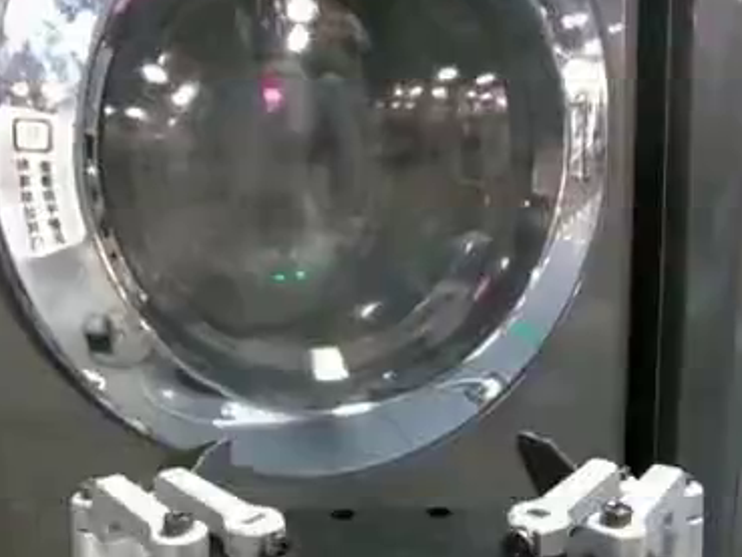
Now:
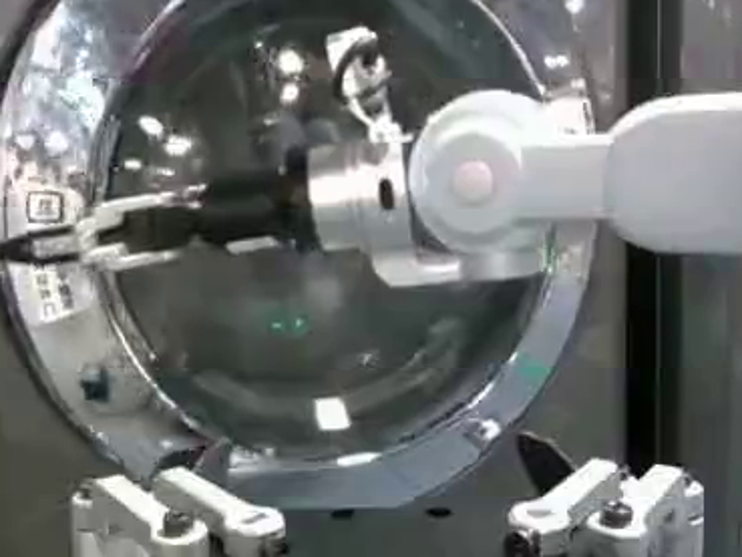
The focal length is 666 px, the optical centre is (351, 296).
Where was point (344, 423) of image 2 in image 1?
[342, 374]
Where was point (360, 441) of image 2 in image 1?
[358, 391]
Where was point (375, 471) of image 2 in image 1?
[371, 421]
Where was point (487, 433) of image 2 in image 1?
[487, 392]
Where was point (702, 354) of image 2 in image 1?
[707, 314]
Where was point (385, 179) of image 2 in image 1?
moved
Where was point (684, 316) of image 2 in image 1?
[690, 275]
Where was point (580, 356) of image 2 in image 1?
[582, 315]
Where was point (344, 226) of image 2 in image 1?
moved
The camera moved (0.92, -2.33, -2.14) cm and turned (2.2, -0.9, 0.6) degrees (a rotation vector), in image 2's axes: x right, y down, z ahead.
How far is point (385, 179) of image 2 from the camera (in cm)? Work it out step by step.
Match in image 1: it moved, so can't triangulate
Depth ~ 36.4 cm
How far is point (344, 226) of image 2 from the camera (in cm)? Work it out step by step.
Match in image 1: it moved, so can't triangulate
Depth ~ 37.9 cm
